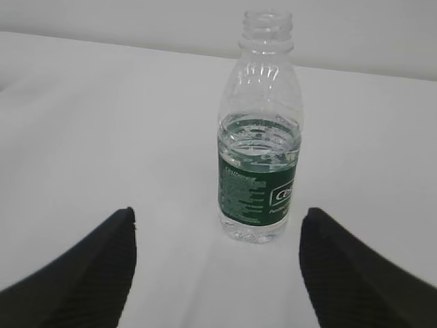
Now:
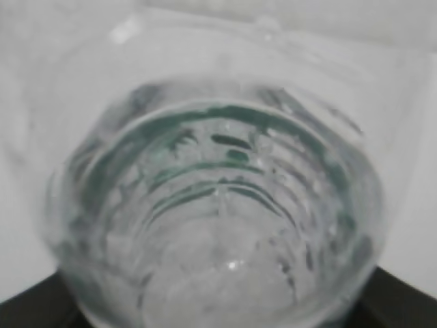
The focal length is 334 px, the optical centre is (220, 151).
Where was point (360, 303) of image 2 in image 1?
on the gripper
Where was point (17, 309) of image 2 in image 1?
on the gripper
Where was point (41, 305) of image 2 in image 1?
on the gripper
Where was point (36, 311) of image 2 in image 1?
on the gripper
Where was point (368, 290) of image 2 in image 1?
on the gripper
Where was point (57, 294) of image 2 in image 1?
on the gripper
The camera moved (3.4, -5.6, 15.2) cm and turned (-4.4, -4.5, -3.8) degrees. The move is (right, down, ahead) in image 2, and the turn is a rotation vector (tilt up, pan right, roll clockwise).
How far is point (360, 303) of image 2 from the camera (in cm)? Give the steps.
Same point in image 1: it moves with the camera, so can't triangulate
Depth ≈ 6.7 cm
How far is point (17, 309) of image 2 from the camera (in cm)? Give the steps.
Same point in image 1: it moves with the camera, so can't triangulate
Depth ≈ 6.3 cm
